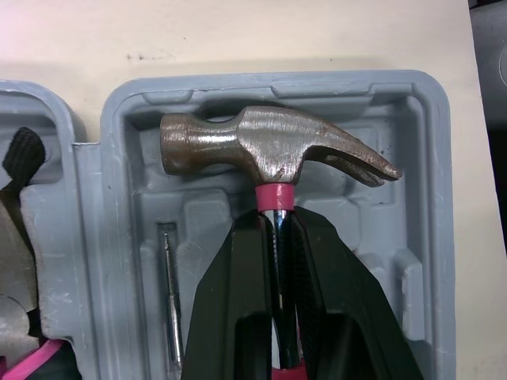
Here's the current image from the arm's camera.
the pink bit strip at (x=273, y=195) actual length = 0.5 in
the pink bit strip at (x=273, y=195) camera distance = 3.7 in
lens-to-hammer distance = 3.7 in
